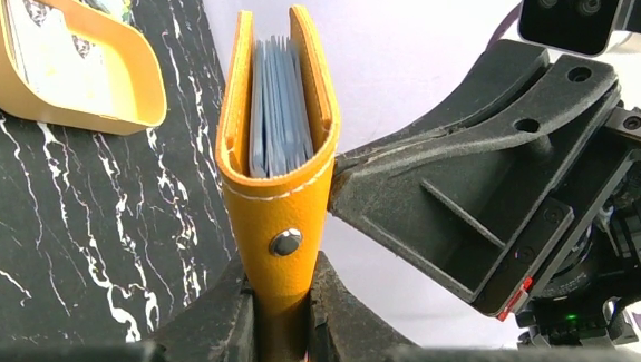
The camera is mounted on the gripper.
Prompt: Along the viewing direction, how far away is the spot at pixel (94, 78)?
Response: 44.7 cm, roughly.

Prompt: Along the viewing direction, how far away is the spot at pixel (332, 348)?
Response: 7.4 cm, roughly.

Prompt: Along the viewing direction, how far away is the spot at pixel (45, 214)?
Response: 36.4 cm, roughly.

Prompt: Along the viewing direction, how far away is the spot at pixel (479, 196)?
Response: 18.2 cm, roughly.

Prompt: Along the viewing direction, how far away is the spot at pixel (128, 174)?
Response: 47.6 cm, roughly.

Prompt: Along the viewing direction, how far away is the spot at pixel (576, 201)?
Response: 19.0 cm, roughly.

